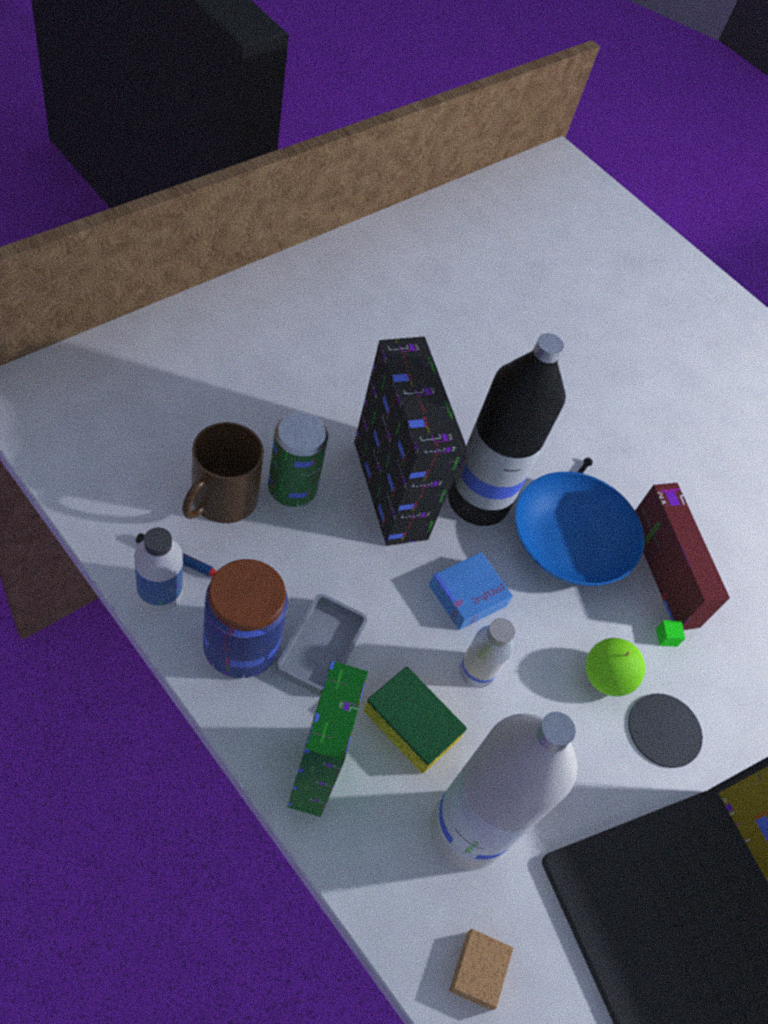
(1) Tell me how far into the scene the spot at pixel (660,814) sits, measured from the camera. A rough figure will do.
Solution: 1.1 m
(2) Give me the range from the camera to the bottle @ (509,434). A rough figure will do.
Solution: 1.1 m
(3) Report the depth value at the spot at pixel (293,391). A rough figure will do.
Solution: 1.4 m
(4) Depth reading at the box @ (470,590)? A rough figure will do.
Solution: 1.2 m
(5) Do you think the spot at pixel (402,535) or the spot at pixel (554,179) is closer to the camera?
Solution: The spot at pixel (402,535)
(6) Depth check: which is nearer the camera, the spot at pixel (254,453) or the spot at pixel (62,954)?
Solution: The spot at pixel (254,453)
